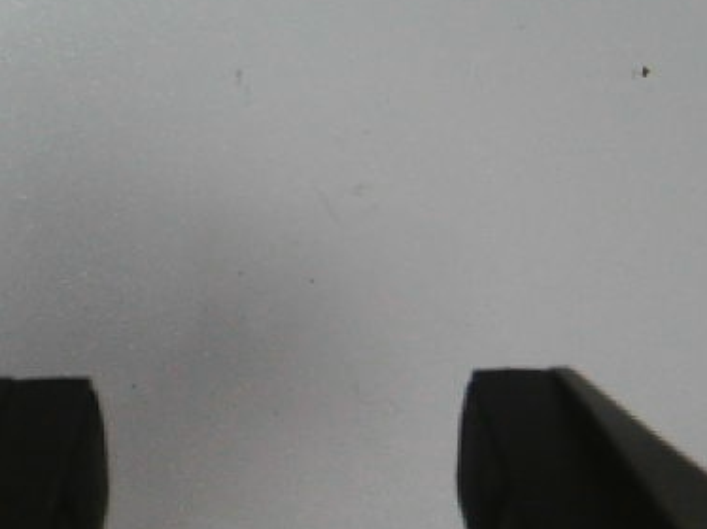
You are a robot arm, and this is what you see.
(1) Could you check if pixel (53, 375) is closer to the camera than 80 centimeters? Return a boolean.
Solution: True
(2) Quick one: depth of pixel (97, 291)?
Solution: Approximately 32.1 centimeters
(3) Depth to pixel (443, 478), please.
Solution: Approximately 31.9 centimeters
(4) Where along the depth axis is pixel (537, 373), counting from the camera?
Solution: Approximately 11.1 centimeters
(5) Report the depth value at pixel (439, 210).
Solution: Approximately 33.9 centimeters
